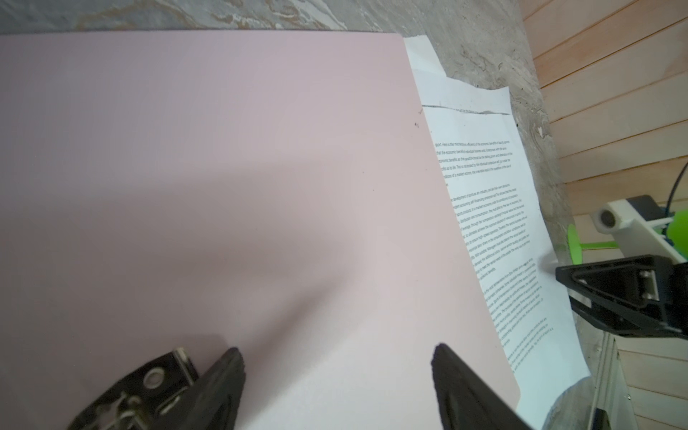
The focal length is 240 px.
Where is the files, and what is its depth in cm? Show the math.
Pixel: (483, 208)
Endpoints: (460, 81), (555, 402)
Size in pixels = √((555 - 460)² + (402 - 81)²) = 335 px
True size ≈ 35.4 cm
Depth = focal length × true size / size in pixels = 240 × 35.4 / 335 = 25.4 cm
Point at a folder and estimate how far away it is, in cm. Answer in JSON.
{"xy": [223, 167], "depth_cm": 10.5}
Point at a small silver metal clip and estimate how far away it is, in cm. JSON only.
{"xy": [164, 376], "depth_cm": 8.3}
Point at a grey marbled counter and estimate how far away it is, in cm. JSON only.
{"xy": [261, 15], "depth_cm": 12.9}
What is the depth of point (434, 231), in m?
0.184
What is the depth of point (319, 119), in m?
0.138
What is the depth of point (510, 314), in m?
0.237
